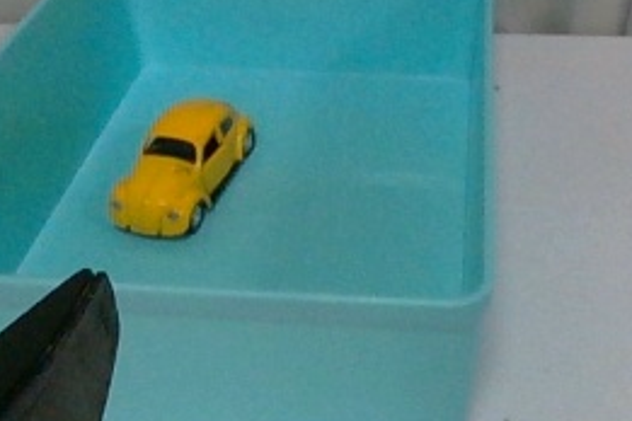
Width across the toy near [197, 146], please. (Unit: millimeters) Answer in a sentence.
To grasp the toy near [197, 146], the gripper must open about 45 millimeters.
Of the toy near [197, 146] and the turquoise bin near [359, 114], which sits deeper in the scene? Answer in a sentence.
Comparing how far the toy near [197, 146] and the turquoise bin near [359, 114] are from the camera, the farther is the turquoise bin.
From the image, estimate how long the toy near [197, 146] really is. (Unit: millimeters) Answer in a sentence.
The span of the toy near [197, 146] along its longest direction is 87 millimeters.
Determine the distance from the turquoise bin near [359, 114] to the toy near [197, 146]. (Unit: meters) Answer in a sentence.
A string stretched from the turquoise bin near [359, 114] to the toy near [197, 146] would measure 0.133 meters.
